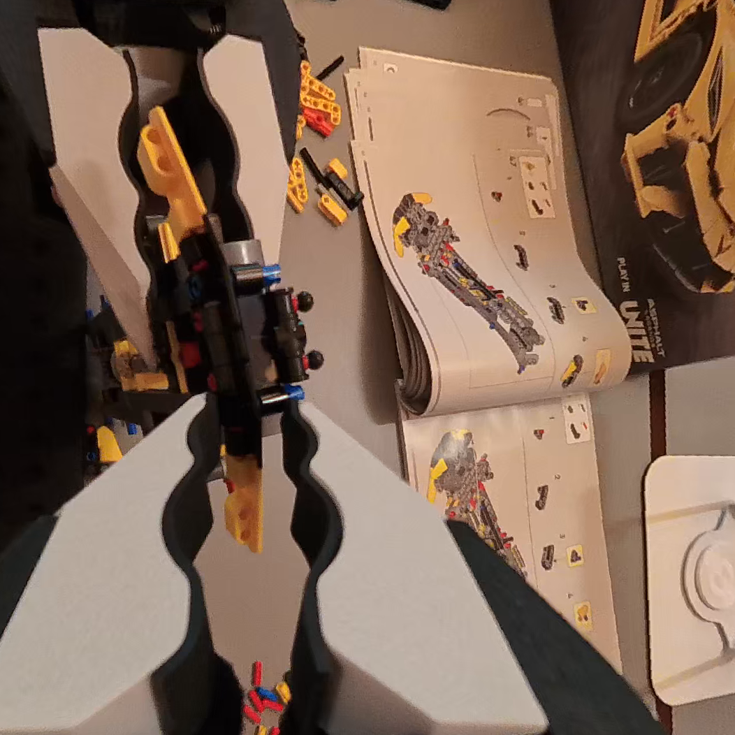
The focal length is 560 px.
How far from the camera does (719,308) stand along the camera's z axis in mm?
497

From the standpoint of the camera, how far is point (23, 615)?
0.065 m

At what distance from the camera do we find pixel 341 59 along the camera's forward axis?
468 mm

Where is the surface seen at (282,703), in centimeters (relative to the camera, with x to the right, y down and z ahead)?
(-5.8, 22.9, 34.6)

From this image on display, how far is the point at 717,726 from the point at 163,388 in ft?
2.109

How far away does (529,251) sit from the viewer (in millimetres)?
521

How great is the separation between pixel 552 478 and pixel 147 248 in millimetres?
417

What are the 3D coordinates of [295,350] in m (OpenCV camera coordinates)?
(-0.020, -0.003, 0.145)

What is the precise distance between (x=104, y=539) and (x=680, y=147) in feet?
1.769

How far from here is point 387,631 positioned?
72mm

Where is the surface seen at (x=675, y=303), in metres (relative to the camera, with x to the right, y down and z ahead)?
(0.236, -0.042, 0.523)

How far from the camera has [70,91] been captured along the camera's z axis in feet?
0.546

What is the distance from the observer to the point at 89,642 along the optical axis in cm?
6.3

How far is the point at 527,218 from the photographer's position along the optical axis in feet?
1.763

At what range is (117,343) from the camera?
0.242 metres
